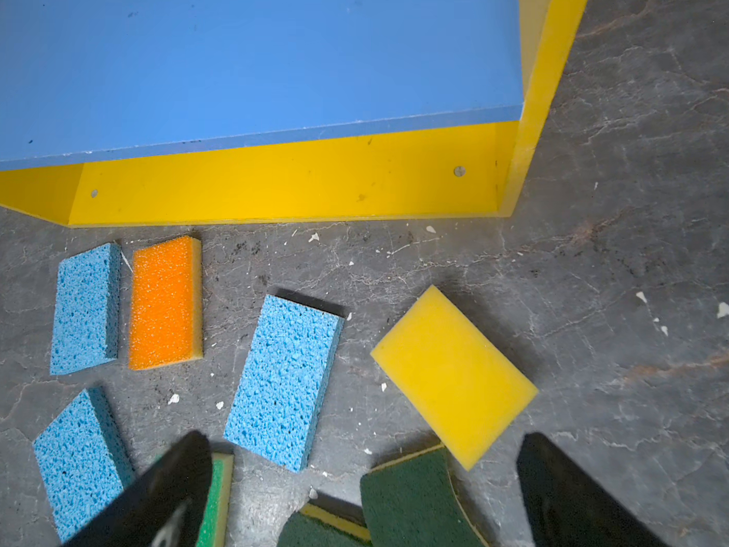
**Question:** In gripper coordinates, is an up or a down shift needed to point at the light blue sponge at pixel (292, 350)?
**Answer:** Move the gripper down.

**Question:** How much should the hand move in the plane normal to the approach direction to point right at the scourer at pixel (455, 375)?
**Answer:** It's 6.6 centimeters right and 10.0 centimeters down.

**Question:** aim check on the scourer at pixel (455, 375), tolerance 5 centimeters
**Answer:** no

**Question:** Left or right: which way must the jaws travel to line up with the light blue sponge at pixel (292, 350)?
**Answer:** Pretty sure it's left.

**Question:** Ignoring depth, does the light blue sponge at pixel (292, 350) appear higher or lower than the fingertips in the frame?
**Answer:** In the frame, the light blue sponge at pixel (292, 350) appears higher than the fingertips.

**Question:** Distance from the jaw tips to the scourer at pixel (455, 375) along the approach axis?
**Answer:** Approximately 12.1 centimeters.

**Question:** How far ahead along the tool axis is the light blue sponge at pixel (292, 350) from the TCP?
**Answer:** About 17.1 centimeters.

